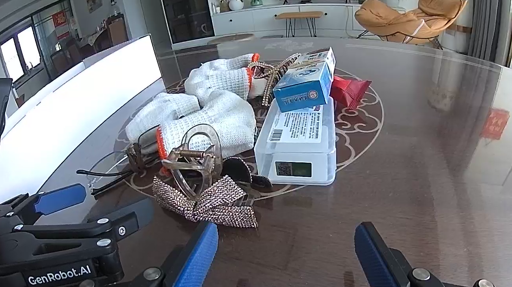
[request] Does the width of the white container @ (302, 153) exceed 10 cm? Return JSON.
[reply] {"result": false}
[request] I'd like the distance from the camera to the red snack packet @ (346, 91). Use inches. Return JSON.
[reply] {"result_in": 10.3}
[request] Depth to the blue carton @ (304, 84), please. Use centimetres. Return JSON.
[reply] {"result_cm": 19.5}
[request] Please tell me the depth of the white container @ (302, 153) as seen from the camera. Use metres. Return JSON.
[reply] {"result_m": 0.181}
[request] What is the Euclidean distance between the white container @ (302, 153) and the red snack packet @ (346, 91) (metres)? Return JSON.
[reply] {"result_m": 0.124}
